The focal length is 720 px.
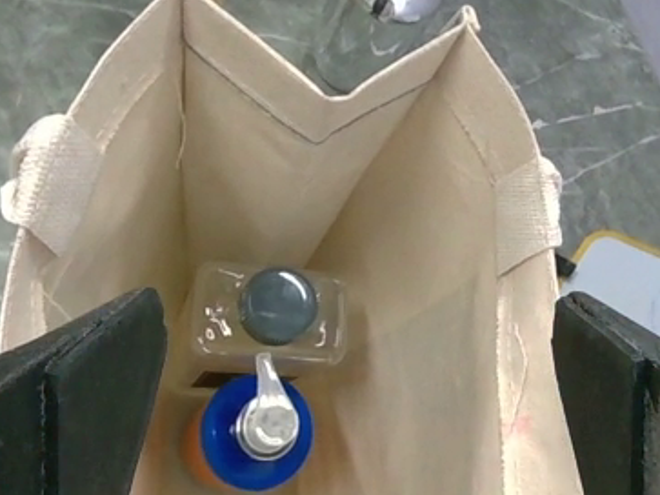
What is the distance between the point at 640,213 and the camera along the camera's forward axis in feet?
2.073

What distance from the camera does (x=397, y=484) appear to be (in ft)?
1.185

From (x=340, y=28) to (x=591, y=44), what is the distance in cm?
29.5

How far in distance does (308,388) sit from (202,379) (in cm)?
7.9

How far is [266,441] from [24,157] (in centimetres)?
16.2

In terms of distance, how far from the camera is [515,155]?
27.6cm

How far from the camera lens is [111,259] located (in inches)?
11.61

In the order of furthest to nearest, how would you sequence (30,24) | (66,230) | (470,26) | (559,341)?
(30,24) → (470,26) → (66,230) → (559,341)

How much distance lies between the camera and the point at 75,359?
0.106 metres

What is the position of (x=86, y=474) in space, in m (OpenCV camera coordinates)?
(-0.036, 0.034, 0.112)

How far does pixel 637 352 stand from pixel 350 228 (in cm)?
29.8

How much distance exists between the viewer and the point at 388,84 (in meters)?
0.267

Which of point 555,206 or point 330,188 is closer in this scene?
point 555,206

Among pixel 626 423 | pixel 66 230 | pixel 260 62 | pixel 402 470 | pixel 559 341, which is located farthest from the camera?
pixel 402 470

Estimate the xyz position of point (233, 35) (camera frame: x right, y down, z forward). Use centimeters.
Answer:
(-3.4, -7.5, 25.3)

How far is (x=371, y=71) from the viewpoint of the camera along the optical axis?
549mm

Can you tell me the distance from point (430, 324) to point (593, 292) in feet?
0.833

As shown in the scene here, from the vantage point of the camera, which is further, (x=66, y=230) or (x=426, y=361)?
(x=426, y=361)

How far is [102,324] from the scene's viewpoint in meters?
0.120

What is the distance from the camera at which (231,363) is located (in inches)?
13.59

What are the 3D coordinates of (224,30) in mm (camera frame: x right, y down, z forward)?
(-37, -77, 253)

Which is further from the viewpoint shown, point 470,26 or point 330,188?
point 330,188

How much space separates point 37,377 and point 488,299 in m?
0.210
